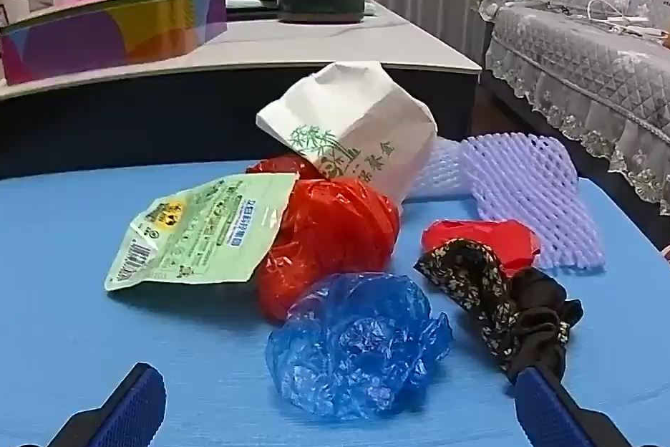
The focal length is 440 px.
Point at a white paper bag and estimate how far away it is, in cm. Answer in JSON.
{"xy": [347, 115], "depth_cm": 29.6}
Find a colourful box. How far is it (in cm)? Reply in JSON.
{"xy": [156, 24], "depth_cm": 37.3}
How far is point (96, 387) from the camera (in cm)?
20.0
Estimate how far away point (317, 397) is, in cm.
19.4
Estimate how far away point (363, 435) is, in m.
0.190
